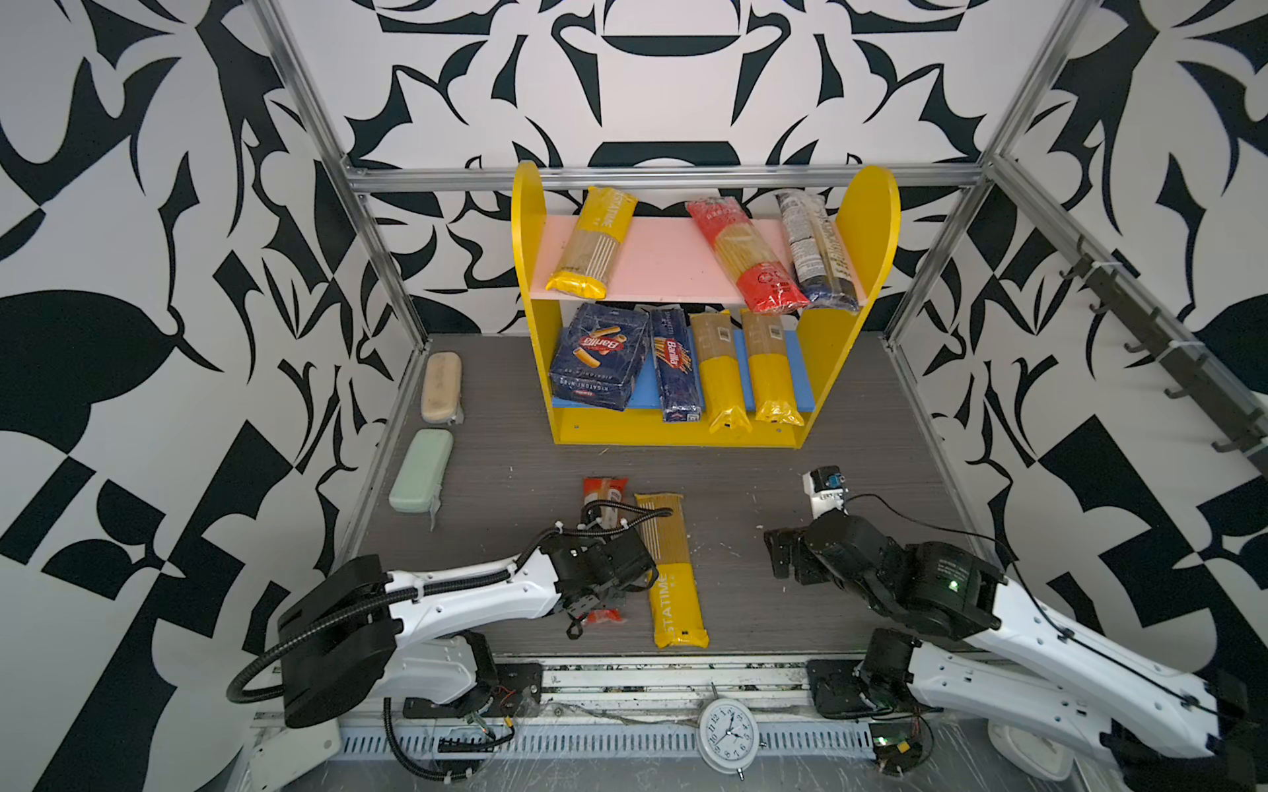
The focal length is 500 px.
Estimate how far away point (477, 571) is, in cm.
50.6
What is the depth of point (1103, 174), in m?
0.723
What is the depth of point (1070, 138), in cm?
78.6
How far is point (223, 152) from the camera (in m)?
0.706
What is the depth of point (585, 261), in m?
0.717
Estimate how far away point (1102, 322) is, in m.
0.727
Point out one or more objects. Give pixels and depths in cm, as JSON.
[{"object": "blue Barilla spaghetti bag", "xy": [678, 370], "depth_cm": 92.7}, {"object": "blue Barilla pasta box", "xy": [596, 355], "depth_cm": 91.7}, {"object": "yellow spaghetti bag with barcode", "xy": [764, 330], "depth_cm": 100.4}, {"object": "plain yellow spaghetti bag", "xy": [716, 338], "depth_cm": 99.1}, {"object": "white slotted cable duct", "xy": [351, 741], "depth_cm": 71.3}, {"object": "beige zipper case", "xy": [443, 393], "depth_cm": 107.3}]
